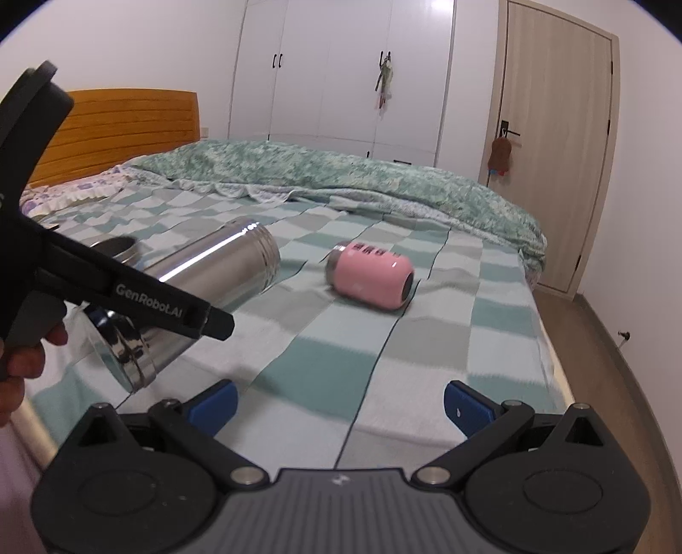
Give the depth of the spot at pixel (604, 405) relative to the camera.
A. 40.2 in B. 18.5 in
A.
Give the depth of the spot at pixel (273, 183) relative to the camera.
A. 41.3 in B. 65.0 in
A.
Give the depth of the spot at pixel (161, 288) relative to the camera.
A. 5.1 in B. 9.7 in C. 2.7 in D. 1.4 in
A.
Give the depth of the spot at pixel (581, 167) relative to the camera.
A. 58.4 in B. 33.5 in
A.
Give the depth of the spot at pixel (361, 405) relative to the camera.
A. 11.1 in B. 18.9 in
A.
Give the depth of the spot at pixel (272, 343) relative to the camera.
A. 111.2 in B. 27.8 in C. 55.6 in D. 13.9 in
D.
